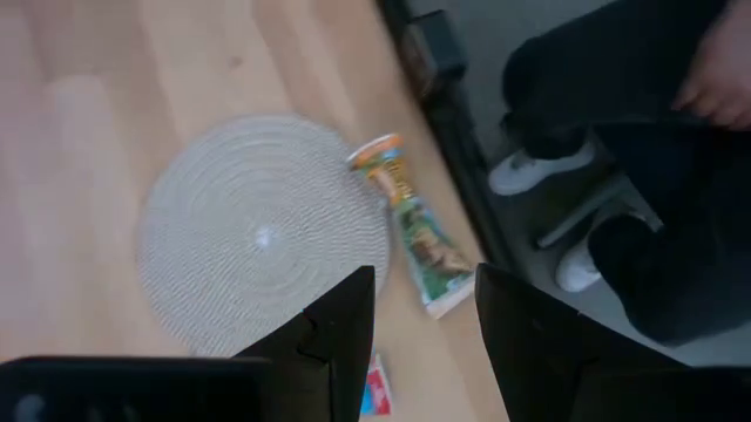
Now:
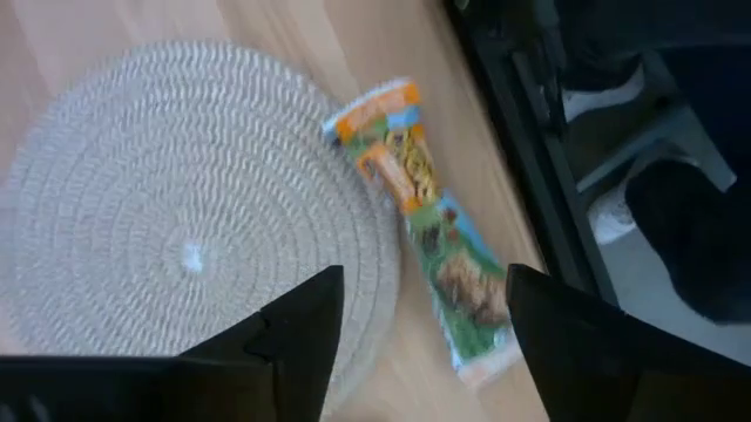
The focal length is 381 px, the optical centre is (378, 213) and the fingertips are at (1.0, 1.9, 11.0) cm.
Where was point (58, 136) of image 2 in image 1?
[185, 167]
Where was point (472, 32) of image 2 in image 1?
[430, 109]
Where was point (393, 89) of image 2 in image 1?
[386, 138]
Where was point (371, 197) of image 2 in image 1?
[373, 199]
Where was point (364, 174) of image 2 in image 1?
[370, 184]
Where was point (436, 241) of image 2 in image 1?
[410, 220]
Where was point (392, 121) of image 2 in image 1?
[386, 155]
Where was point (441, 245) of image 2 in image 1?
[413, 223]
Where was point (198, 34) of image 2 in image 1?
[272, 110]
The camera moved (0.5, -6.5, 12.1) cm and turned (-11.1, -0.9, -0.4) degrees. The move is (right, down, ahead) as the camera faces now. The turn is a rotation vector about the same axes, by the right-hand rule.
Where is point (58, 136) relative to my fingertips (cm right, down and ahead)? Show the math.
Same point in image 1: (185, 167)
Lens distortion: small
Corrected for the turn = (185, 167) rotated by (11.1, 0.9, 0.4) degrees = (185, 89)
Disparity in x = 185 - 58 = 127 px
Pixels from centre = 185 - 378 = -193 px
Depth = (focal length * move right - pixels from centre * move ahead) / disparity = (381 * 0.5 - (-193) * 12.1) / 127 = (190.5 - (-2335.3)) / 127 = 2525.8 / 127 = 19.9 cm
Right of the camera ~ -17.0 cm
Down from the camera ~ -4.1 cm
From the fingertips = (right, down, depth) - fingertips = (-17.0, -4.1, 19.9) - (1.0, 1.9, 11.0) = (-18.0, -6.0, 8.9) cm
Would closing now pinch that exact spot? no
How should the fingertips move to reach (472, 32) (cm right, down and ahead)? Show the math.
Same point in image 1: (430, 109)
Lens distortion: small
Corrected for the turn = (430, 109) rotated by (11.1, 0.9, 0.4) degrees = (441, 24)
Disparity in x = 441 - 472 = -31 px
Pixels from centre = 441 - 378 = 63 px
Depth = (focal length * move right - pixels from centre * move ahead) / disparity = (381 * 0.5 - 63 * 12.1) / (-31) = (190.5 - 762.3) / (-31) = -571.8 / (-31) = 18.4 cm
Right of the camera = (x - centre x) * depth / focal length = (472 - 378) * 18.4 / 381 = 4.5 cm
Down from the camera = (y - centre y) * depth / focal length = (32 - 213) * 18.4 / 381 = -8.7 cm
From the fingertips = (right, down, depth) - fingertips = (4.5, -8.7, 18.4) - (1.0, 1.9, 11.0) = (3.5, -10.6, 7.4) cm
Would closing now pinch that exact spot? no
